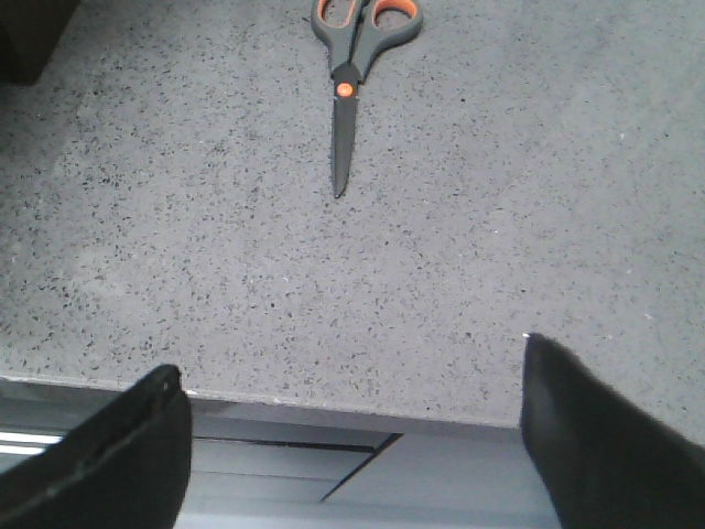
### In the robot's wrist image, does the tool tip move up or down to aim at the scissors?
Up, as the camera sees it.

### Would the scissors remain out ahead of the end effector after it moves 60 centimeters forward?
No.

